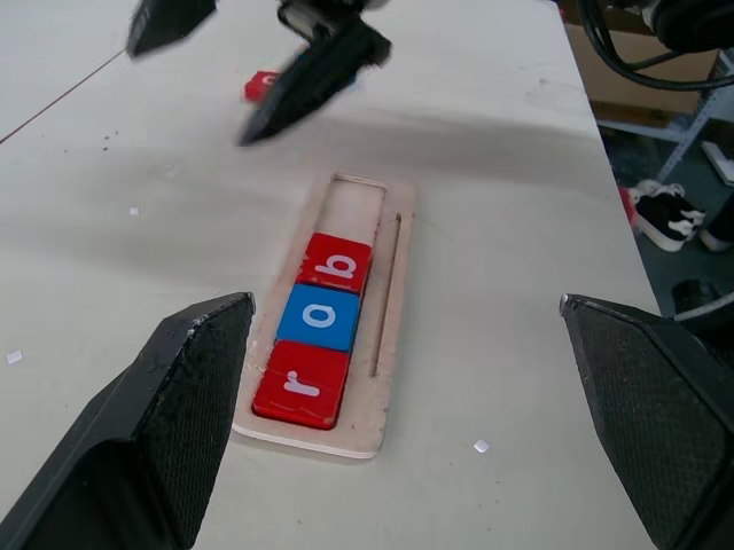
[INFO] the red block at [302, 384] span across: 3.1cm.
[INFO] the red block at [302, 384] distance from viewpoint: 17.5cm.
